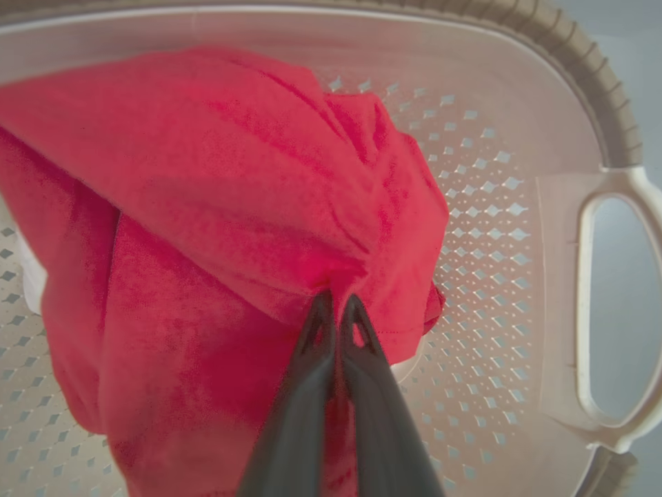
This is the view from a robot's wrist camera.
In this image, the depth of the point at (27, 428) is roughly 6.3 inches.
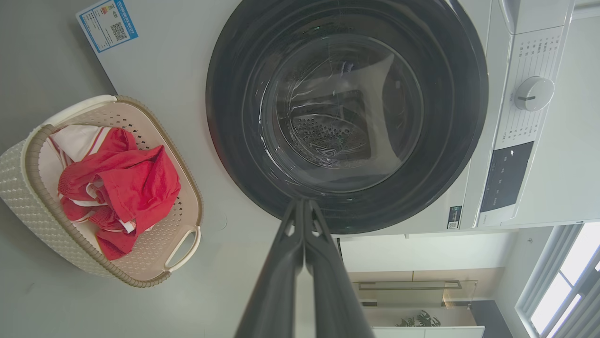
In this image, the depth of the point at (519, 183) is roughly 14.8 inches.
